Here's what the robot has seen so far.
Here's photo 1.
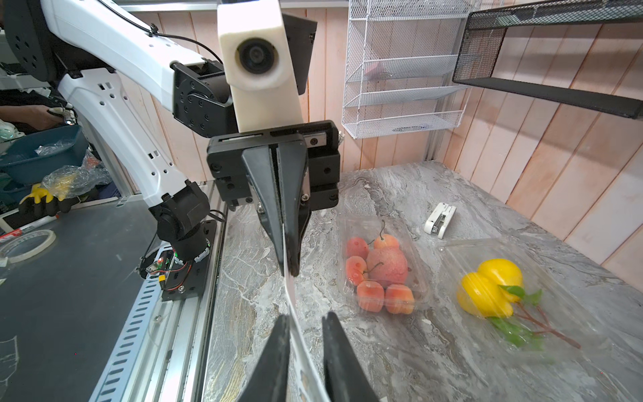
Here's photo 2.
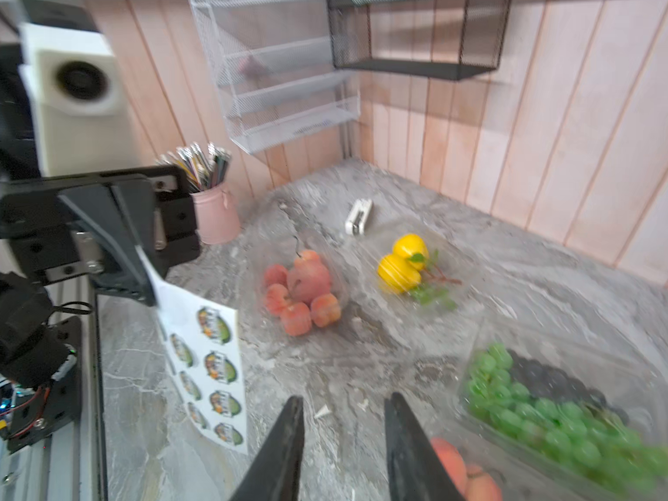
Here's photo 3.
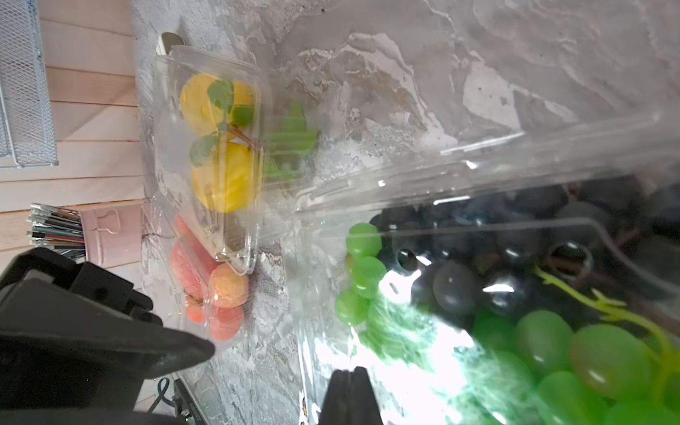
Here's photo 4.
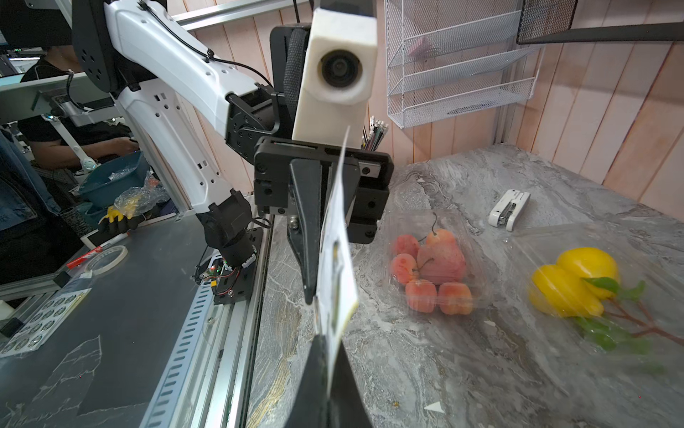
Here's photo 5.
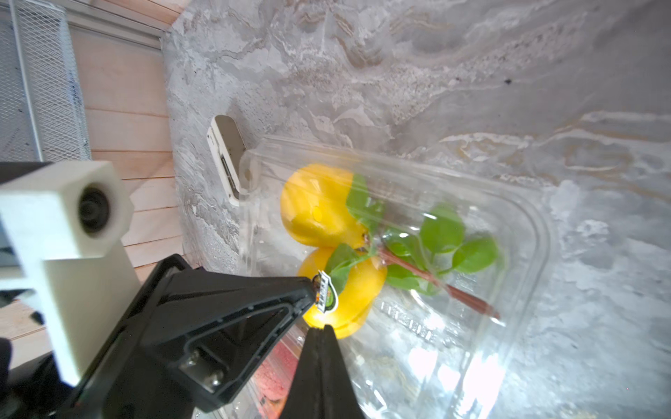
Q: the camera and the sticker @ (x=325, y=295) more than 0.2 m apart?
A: No
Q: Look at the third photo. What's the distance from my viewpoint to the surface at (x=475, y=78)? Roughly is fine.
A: 0.15 m
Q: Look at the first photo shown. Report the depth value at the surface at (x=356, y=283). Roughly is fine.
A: 0.36 m
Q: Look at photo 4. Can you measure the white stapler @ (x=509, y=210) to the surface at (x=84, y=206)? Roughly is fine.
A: 1.14 m
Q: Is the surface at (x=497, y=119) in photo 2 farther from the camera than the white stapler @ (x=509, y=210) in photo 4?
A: Yes
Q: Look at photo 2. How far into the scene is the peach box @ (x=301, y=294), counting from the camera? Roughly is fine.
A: 0.44 m
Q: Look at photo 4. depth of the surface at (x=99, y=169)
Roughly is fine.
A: 0.78 m
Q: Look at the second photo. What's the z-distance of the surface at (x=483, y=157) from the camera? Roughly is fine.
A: 0.60 m
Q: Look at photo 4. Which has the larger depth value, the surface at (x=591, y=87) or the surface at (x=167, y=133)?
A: The surface at (x=591, y=87)
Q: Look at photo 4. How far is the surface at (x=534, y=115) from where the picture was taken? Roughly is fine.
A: 0.65 m
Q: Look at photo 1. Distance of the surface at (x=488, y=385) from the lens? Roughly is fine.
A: 0.28 m
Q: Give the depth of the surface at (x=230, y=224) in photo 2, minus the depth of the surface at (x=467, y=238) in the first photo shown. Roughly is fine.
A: 0.16 m
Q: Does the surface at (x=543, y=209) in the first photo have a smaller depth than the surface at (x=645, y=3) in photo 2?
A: No
